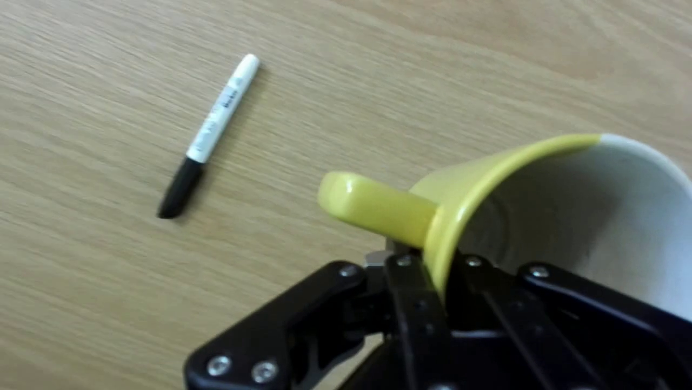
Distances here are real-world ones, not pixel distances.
The segment joining point [133, 67] and point [196, 30] has a length of 2.0 inches.
Going straight from point [468, 179] to point [492, 129] covers 7.1 inches.
Looking at point [468, 179] and point [492, 129], the camera sits closer to point [468, 179].
A string stretched from point [619, 121] to point [403, 368] would measure 12.1 inches.
The camera depth at point [619, 121] is 11.7 inches.
Looking at point [116, 176] and point [403, 368], the one further back is point [116, 176].
